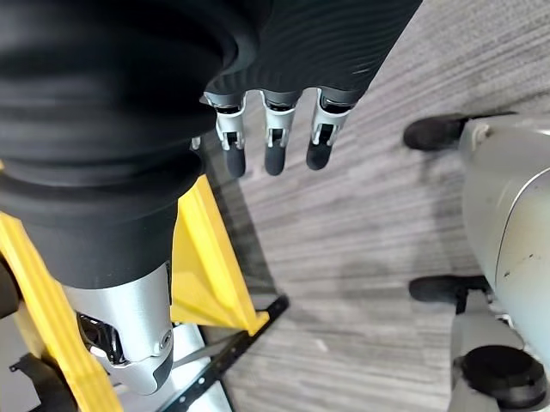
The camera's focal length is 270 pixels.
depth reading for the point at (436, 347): 25.0 in.
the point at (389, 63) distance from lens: 20.8 in.
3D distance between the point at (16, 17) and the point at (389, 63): 24.8 in.
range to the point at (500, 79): 17.6 in.
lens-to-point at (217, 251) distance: 27.4 in.
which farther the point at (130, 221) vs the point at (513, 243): The point at (513, 243).
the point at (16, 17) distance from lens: 1.4 in.
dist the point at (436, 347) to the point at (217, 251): 22.3 in.
